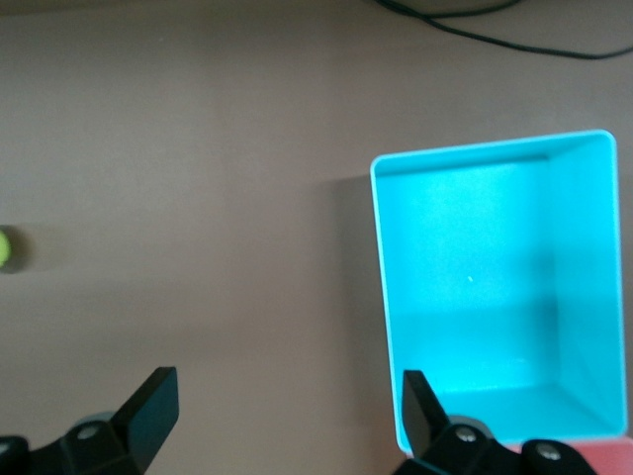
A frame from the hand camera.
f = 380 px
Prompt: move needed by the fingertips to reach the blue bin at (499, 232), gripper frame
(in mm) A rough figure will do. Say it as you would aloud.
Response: right two hundred forty-two millimetres, then up thirty-two millimetres, then forward three hundred twenty millimetres

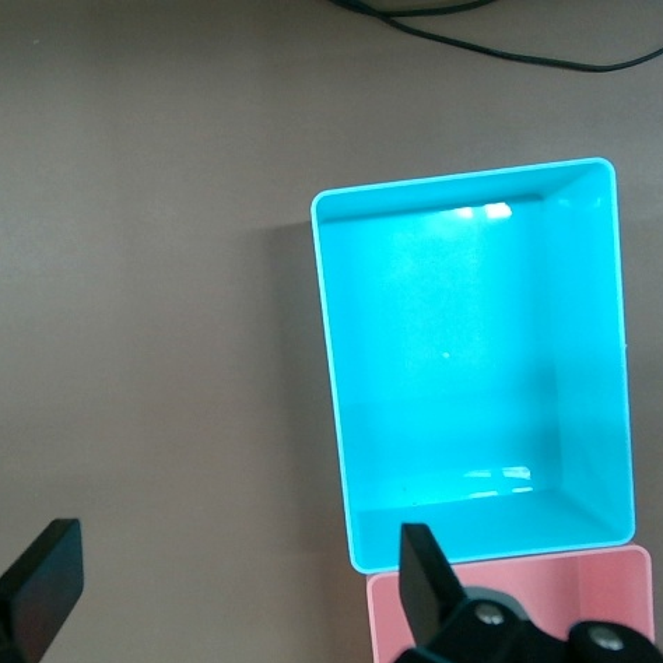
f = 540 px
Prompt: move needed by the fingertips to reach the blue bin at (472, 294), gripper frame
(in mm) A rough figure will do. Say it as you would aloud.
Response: right one hundred ninety-nine millimetres, then up sixty millimetres, then forward three hundred sixty-nine millimetres

